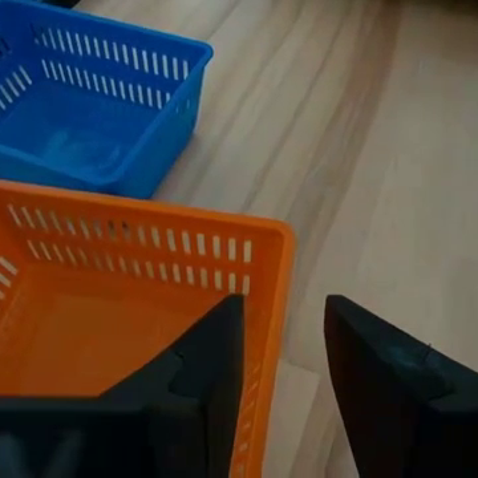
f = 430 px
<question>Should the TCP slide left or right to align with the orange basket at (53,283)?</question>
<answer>left</answer>
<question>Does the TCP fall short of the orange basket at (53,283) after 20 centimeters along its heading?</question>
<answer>no</answer>
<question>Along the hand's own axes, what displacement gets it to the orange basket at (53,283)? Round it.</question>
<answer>left: 12 centimeters / down: 4 centimeters / forward: 11 centimeters</answer>
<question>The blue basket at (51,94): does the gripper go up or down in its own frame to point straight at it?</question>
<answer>up</answer>
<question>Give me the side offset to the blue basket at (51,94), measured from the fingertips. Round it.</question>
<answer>left: 15 centimeters</answer>
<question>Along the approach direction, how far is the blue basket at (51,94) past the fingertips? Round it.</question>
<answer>22 centimeters</answer>
